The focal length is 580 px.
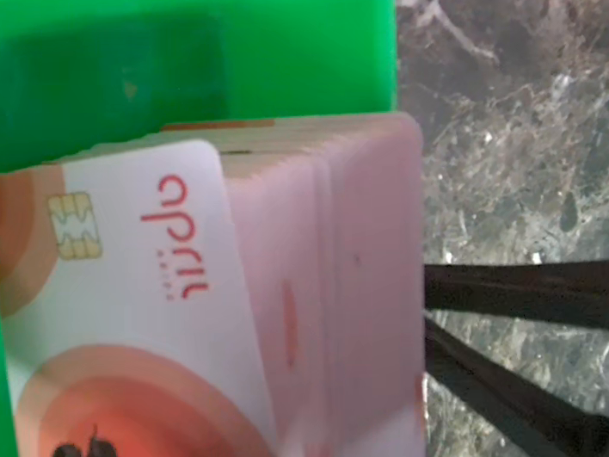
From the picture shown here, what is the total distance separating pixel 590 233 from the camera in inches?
13.06

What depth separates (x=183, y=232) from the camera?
0.079 meters

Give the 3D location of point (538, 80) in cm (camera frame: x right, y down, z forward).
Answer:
(8.5, -5.7, 27.2)

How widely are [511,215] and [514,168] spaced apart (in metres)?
0.018

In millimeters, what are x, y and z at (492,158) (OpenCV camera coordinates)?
(65, -26, 256)

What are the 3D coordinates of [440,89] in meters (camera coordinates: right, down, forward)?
(0.043, -0.045, 0.223)

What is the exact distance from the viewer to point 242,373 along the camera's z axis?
0.282 feet

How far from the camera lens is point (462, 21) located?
226 millimetres

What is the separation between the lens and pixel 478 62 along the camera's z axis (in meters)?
0.238

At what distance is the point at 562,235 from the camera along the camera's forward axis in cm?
31.1

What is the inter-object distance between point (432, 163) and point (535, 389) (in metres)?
0.080

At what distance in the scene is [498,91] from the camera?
0.251m

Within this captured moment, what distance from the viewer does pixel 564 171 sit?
303mm

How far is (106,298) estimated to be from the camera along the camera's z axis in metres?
0.082

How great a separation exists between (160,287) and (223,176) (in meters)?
0.017
